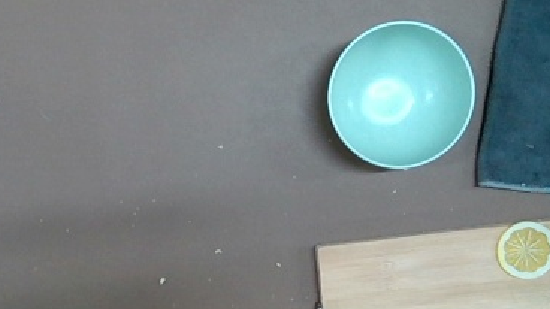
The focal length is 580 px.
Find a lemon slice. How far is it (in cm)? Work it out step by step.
Position in the image: (526, 251)
Opposite edges: (526, 221), (526, 278)
Size in pixels = 278 - 221 = 57 px
Actual size: about 5.8 cm
Depth = focal length * actual size / size in pixels = 580 * 5.8 / 57 = 59.0 cm
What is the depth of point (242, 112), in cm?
58.4
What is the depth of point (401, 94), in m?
0.564
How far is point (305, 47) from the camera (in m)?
0.574
